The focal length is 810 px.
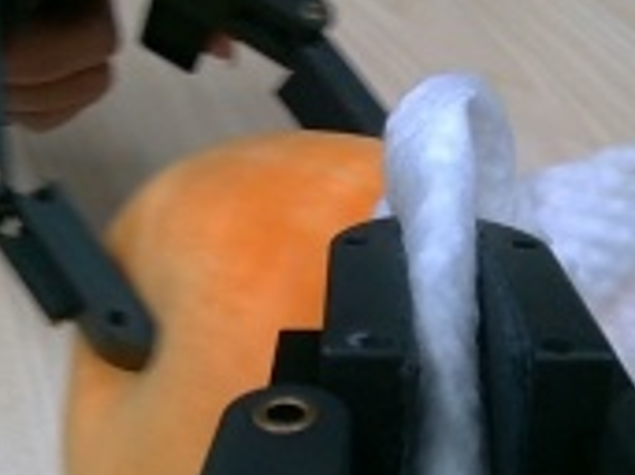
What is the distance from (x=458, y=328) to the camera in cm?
9.0

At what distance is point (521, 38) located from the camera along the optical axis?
1.080 feet

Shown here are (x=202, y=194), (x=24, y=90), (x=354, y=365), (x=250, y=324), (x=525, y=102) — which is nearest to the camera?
(x=354, y=365)

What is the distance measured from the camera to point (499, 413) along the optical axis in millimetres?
80

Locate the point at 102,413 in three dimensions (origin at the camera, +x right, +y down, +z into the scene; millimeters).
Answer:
(-35, 29, 134)

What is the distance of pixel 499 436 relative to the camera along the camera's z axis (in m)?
0.08

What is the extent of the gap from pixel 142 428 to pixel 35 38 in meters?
0.12

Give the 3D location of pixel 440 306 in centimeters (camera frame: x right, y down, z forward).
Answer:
(1.4, 0.8, 9.1)

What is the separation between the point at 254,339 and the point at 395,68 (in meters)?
0.22

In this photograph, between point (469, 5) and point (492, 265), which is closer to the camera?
point (492, 265)

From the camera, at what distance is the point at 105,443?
0.13m

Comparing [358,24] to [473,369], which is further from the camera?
[358,24]

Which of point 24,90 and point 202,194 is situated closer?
point 202,194

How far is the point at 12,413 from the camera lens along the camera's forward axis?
0.23m

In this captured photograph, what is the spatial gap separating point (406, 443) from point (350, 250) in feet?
0.08

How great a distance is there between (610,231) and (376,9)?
0.24 meters

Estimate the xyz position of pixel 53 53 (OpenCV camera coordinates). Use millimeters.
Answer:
(-65, -46, 203)

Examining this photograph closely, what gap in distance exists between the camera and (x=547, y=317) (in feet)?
0.25

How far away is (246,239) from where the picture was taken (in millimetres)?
129

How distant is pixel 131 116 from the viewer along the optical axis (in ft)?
1.02

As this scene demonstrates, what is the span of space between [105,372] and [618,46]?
0.858 feet

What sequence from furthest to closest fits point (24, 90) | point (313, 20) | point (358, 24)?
point (358, 24) → point (24, 90) → point (313, 20)

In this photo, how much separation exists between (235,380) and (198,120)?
0.675ft
